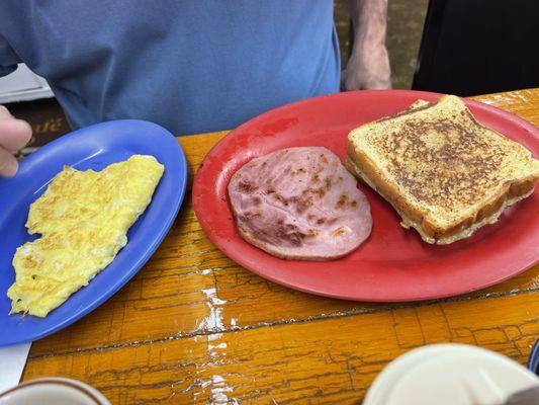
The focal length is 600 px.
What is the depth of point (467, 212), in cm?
42.3
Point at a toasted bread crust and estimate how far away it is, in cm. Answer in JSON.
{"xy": [423, 216], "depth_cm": 42.9}
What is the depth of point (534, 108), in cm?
52.2
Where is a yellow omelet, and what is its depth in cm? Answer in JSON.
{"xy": [80, 230], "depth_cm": 44.0}
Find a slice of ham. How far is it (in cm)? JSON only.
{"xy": [299, 205], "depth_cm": 44.8}
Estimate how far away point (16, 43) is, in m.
0.51
